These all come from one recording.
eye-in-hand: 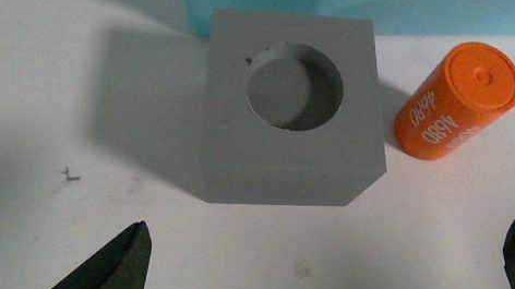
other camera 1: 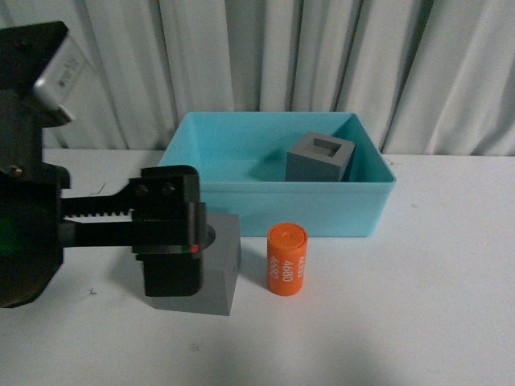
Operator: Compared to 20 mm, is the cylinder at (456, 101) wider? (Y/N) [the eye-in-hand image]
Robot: Y
